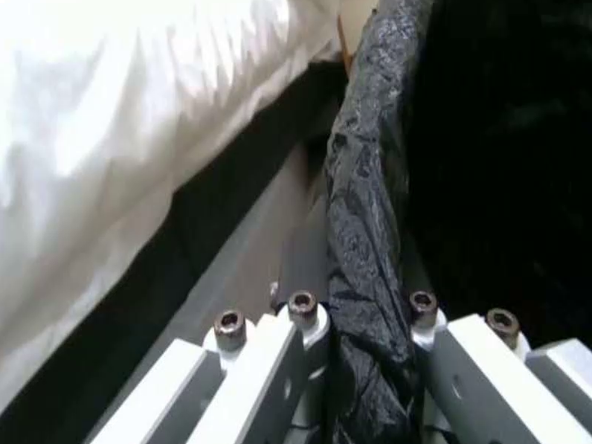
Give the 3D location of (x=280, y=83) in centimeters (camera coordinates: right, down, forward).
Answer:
(-3.0, -20.6, 71.9)

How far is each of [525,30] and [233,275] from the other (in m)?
0.473

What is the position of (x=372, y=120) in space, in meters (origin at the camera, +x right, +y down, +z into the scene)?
(0.023, -0.023, 0.109)

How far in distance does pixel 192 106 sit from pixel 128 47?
0.282 ft

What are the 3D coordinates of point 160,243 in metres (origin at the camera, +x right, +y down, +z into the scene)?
(-0.168, 0.020, 0.457)

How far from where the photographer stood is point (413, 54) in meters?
0.117

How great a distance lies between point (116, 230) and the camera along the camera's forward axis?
369 mm

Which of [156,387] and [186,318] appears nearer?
[156,387]

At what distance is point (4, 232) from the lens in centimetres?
27.4

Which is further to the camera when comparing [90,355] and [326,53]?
[326,53]

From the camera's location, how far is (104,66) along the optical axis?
14.38 inches

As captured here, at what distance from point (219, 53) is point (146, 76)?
0.501 feet

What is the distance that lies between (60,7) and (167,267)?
0.237 m

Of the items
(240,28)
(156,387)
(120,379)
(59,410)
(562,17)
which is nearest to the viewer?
(156,387)

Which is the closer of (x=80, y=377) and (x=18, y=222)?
(x=18, y=222)

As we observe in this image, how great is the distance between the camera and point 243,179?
25.45 inches

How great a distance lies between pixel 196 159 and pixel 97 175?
0.165 m

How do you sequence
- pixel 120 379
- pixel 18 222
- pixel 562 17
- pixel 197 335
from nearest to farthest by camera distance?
pixel 562 17, pixel 18 222, pixel 120 379, pixel 197 335

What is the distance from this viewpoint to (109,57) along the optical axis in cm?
37.3

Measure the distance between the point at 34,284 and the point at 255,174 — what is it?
16.94 inches

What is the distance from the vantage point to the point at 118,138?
35.8 cm

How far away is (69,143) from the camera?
1.049 feet

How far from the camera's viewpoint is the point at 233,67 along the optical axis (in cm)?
55.4
